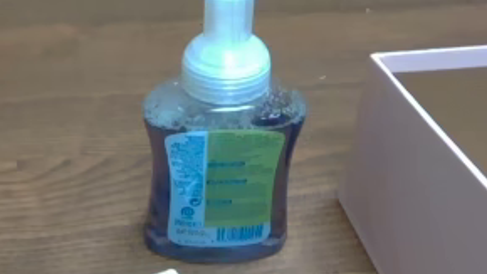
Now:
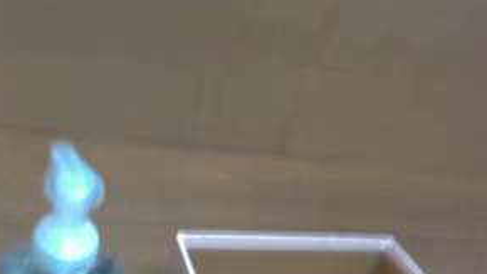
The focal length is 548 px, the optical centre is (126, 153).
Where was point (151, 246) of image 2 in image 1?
[327, 111]
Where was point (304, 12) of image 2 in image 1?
out of view
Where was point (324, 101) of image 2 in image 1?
out of view
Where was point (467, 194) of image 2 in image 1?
out of view
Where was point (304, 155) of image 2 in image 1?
out of view
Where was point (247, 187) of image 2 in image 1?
[434, 40]
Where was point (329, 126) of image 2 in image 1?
out of view
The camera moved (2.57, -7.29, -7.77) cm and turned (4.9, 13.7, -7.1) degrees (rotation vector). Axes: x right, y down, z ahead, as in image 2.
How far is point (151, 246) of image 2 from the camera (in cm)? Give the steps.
Match in image 1: (327, 111)
Lens distortion: small
With the camera's turn undone = (327, 111) rotated by (-4.9, -13.7, 7.1) degrees = (189, 175)
Disparity in y = 175 - 246 = -71 px
Pixels from centre = 175 - 153 = 22 px
Depth = (focal length * move down - pixels from centre * move ahead) / disparity = (548 * (-7.29) - 22 * (-7.77)) / (-71) = (-3994.92 - (-170.94)) / (-71) = -3823.98 / (-71) = 53.9 cm
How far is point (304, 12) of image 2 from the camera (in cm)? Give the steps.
Match in image 1: out of view, so can't triangulate
Depth ~ 64.2 cm
